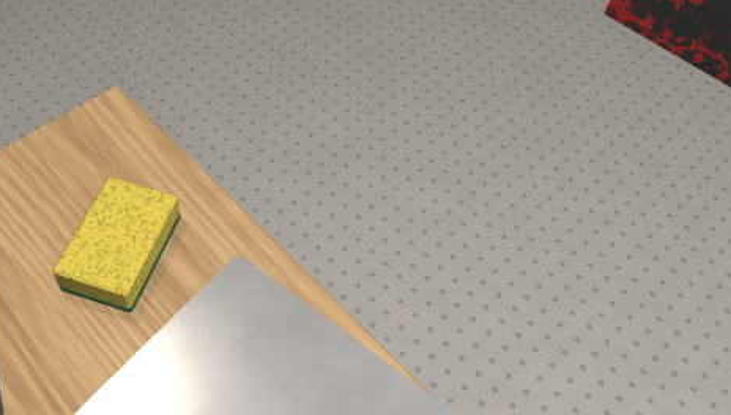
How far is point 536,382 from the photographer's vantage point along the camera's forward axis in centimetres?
142.3

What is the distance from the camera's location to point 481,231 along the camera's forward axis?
63.36 inches

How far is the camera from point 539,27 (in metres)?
2.018

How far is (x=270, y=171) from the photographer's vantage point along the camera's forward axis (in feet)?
5.387

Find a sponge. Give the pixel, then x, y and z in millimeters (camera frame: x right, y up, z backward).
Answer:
[117, 243], at (-186, -27, -530)

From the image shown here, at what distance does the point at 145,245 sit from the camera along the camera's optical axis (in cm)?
53.2

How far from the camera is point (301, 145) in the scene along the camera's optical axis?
66.71 inches

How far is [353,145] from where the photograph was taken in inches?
67.35

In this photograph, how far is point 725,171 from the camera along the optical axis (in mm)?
1781
